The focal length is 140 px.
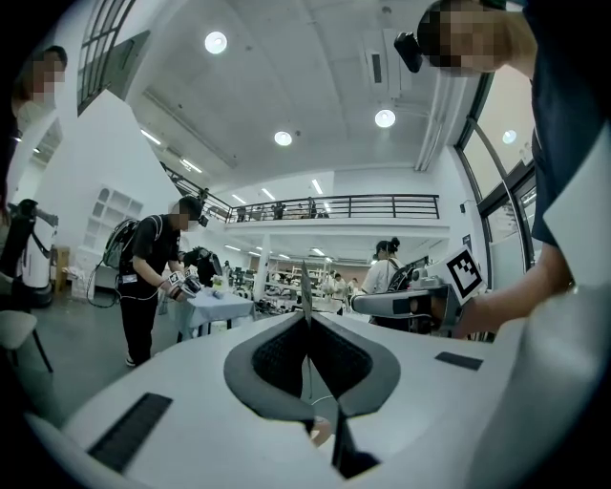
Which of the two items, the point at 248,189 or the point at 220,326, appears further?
the point at 248,189

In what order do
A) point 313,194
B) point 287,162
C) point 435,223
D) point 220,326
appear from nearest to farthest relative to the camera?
point 220,326
point 435,223
point 287,162
point 313,194

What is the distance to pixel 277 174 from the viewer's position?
6319 mm

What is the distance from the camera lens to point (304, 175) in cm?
636.3

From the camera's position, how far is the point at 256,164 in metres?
6.505

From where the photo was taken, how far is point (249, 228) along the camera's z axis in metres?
5.883

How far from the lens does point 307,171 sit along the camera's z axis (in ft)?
19.309

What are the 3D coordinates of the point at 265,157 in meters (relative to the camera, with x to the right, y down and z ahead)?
(-1.869, -4.028, 6.174)

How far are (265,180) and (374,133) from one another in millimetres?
5154

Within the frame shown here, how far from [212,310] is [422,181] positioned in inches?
263.00

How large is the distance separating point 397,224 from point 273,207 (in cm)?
485.7

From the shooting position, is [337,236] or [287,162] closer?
[337,236]

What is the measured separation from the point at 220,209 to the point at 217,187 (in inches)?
95.46

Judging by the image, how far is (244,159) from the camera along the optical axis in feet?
20.804

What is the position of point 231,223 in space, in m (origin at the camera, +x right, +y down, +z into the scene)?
(-3.434, -0.871, 6.278)

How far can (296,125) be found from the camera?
460.9 cm

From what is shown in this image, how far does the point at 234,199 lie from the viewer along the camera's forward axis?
866.7 cm
